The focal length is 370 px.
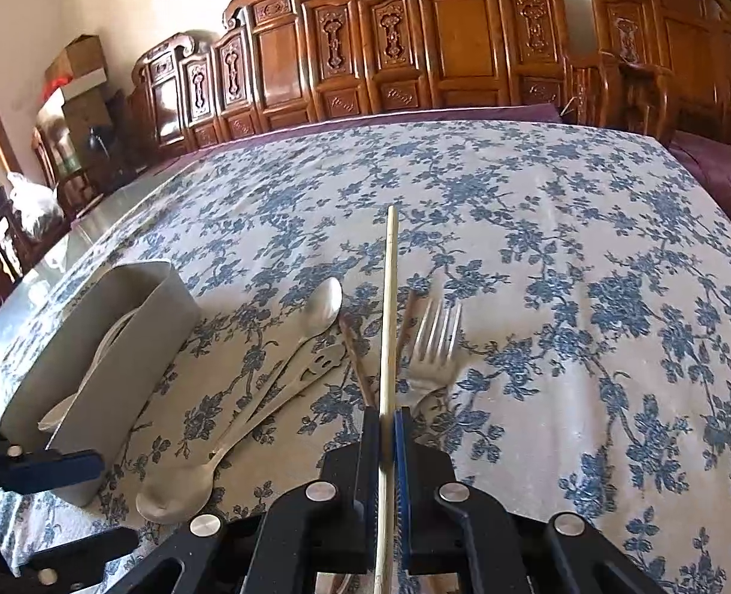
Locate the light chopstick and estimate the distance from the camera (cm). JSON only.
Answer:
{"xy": [387, 380], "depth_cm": 13.0}

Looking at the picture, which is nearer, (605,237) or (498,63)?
(605,237)

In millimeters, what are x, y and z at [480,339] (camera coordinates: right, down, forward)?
(71, 26, 219)

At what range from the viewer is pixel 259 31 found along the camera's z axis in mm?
1186

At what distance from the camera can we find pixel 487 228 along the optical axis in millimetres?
310

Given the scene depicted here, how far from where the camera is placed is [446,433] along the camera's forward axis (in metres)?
0.177

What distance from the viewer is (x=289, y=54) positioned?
1.206 m

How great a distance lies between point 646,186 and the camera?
1.084 ft

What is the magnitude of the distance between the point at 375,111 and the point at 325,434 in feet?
4.172

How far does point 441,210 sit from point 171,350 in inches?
10.68

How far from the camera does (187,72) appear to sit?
4.523ft

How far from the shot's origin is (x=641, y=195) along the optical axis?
1.036ft

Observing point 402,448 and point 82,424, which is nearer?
point 402,448

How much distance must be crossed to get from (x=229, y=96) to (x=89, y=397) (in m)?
1.579

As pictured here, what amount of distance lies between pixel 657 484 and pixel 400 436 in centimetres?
14.3

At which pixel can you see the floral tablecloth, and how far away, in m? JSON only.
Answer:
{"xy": [598, 285], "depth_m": 0.231}

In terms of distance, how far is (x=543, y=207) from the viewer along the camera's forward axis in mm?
322

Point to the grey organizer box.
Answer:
[107,344]

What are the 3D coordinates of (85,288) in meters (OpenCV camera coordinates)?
(-0.416, -0.024, 0.433)

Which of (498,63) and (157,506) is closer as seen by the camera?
(157,506)
